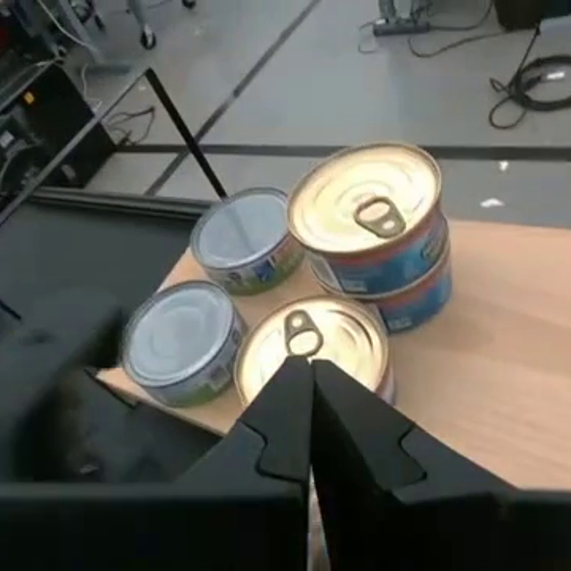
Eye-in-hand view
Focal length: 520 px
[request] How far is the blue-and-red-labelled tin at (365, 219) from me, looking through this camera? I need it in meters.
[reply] 0.27 meters
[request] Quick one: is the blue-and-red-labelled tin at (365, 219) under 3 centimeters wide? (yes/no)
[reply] No
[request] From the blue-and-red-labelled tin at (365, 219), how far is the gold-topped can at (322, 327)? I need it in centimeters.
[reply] 6 centimeters
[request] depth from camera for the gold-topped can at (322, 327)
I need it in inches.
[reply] 11 inches
